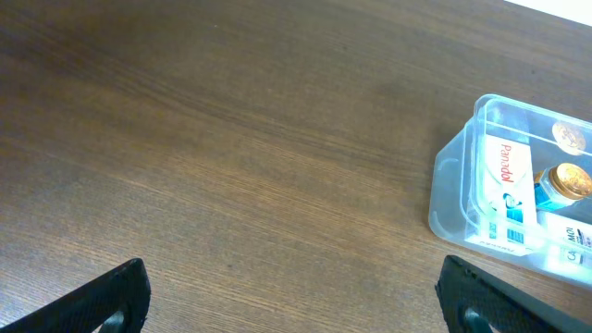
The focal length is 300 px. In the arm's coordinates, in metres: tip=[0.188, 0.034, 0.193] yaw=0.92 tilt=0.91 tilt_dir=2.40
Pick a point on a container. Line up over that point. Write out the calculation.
Container: pixel (509, 146)
Going straight down, the gripper lands at: (269, 298)
Error right in the image ≈ 0.255 m
Error up in the image ≈ 0.154 m
Image right, in the arm's axes = (cos(yaw), sin(yaw)) = (cos(0.92), sin(0.92)) = (0.606, 0.796)
Image up, in the arm's axes = (-sin(yaw), cos(yaw)) = (-0.796, 0.606)
Move = error right × image right + error up × image up = 0.255 × (0.606, 0.796) + 0.154 × (-0.796, 0.606) = (0.032, 0.296) m
New position = tip + move = (0.188, 0.034) + (0.032, 0.296) = (0.220, 0.330) m
Length of the move = √(0.032² + 0.296²) = 0.298 m
Lined up before the move (within 0.02 m)? 0.298 ≥ 0.02, so no
